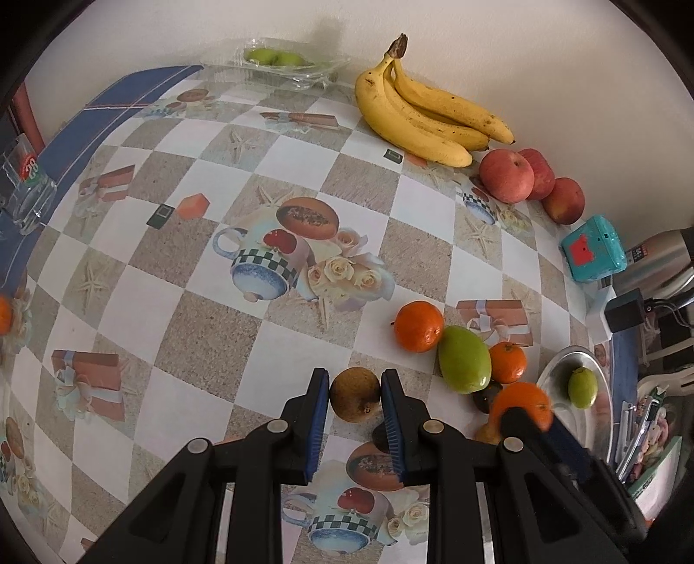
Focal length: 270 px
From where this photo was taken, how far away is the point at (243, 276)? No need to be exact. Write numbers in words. One hundred eighty-two millimetres
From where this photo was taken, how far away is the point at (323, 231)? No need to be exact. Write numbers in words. Two hundred nine millimetres
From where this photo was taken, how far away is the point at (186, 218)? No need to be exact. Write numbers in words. One hundred eighty-four millimetres
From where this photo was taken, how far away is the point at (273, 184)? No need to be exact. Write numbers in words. Two hundred eleven millimetres
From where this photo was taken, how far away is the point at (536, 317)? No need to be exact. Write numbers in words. Two hundred thirty-nine millimetres
